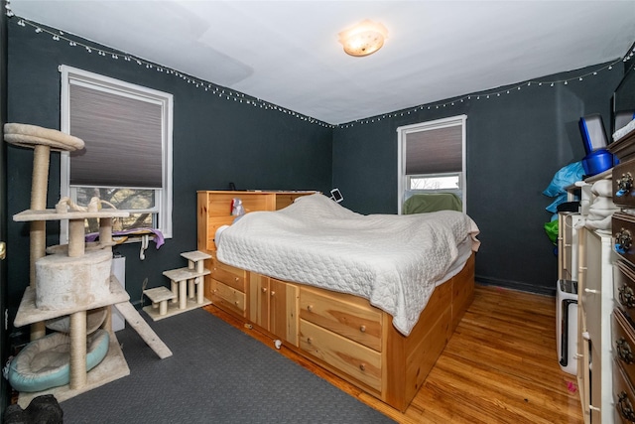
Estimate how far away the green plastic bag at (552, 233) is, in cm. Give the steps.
Opposite edges: (554, 219), (554, 245)
Real span ≈ 26.0 cm
Apparent span = 245 - 219 = 26 px
Focal length ≈ 260 px
Distance from the camera = focal length * real span / apparent span = 260 * 26.0 / 26 = 260.0 cm
